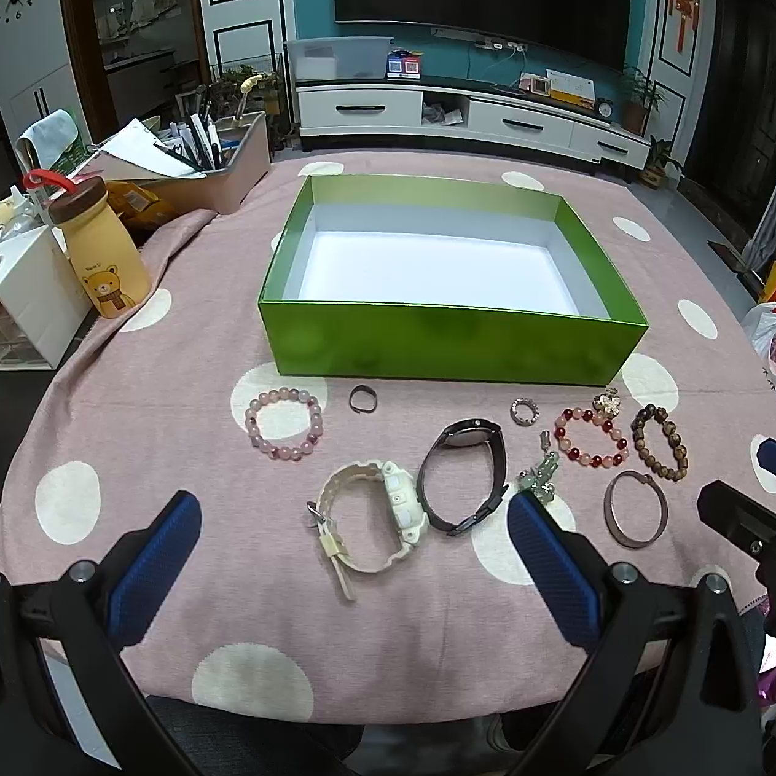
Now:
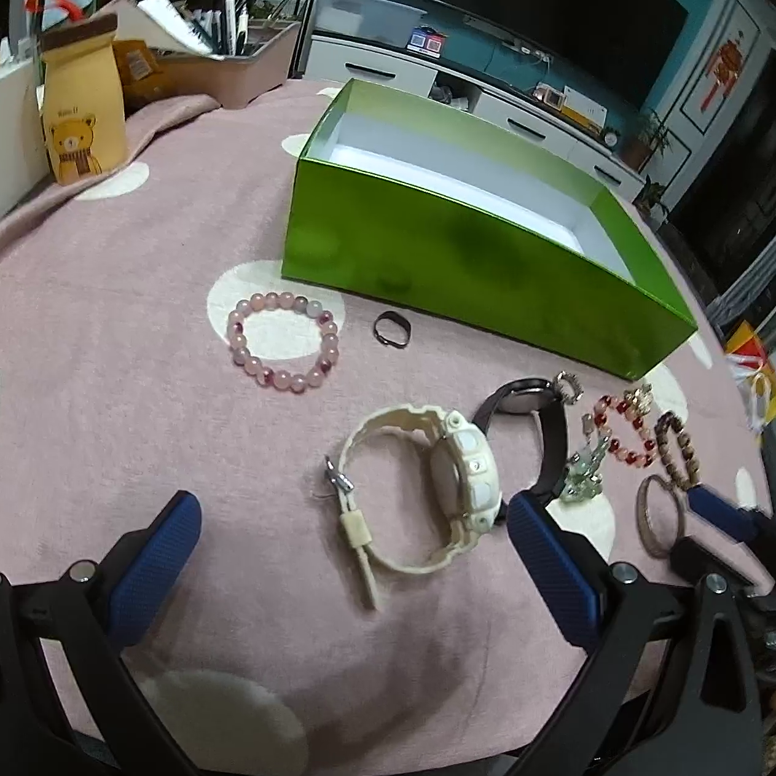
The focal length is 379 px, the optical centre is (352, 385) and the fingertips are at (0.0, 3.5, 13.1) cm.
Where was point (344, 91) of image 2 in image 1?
[305, 189]
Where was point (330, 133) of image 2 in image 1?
[295, 247]
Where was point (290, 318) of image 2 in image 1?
[288, 406]
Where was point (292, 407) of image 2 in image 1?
[294, 470]
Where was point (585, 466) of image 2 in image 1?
[531, 480]
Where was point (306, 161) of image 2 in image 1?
[264, 304]
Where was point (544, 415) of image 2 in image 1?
[492, 443]
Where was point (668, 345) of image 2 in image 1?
[627, 350]
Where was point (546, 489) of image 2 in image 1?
[486, 506]
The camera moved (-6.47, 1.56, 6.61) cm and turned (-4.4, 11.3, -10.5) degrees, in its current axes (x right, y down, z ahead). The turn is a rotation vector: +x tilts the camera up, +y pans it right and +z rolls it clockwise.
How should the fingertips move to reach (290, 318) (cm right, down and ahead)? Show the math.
In image 1: (288, 406)
Lens distortion: small
Without the rotation = (288, 406) rotated by (4.4, -11.3, 10.5) degrees = (208, 358)
Disparity in x = 208 - 290 = -82 px
Pixels from centre = 208 - 352 = -144 px
Depth = (focal length · move right - pixels from centre · move ahead) / disparity = (379 · (-6.47) - (-144) · 6.61) / (-82) = (-2452.13 - (-951.84)) / (-82) = -1500.29 / (-82) = 18.3 cm
Right of the camera = (x - centre x) · depth / focal length = (290 - 352) · 18.3 / 379 = -3.0 cm
Down from the camera = (y - centre y) · depth / focal length = (318 - 385) · 18.3 / 379 = -3.2 cm
Offset = (right, down, depth) - fingertips = (-3.0, -3.2, 18.3) - (0.0, 3.5, 13.1) = (-3.0, -6.7, 5.2) cm
Would closing now pinch that exact spot? no
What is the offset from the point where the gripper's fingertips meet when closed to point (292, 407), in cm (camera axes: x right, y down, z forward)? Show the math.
In image 1: (294, 470)
Lens distortion: small
Without the rotation = (294, 470) rotated by (4.4, -11.3, 10.5) degrees = (203, 424)
Disparity in x = 203 - 292 = -89 px
Pixels from centre = 203 - 352 = -149 px
Depth = (focal length · move right - pixels from centre · move ahead) / disparity = (379 · (-6.47) - (-149) · 6.61) / (-89) = (-2452.13 - (-984.89)) / (-89) = -1467.24 / (-89) = 16.5 cm
Right of the camera = (x - centre x) · depth / focal length = (292 - 352) · 16.5 / 379 = -2.6 cm
Down from the camera = (y - centre y) · depth / focal length = (407 - 385) · 16.5 / 379 = 1.0 cm
Offset = (right, down, depth) - fingertips = (-2.6, 1.0, 16.5) - (0.0, 3.5, 13.1) = (-2.6, -2.5, 3.4) cm
Would closing now pinch that exact spot? no
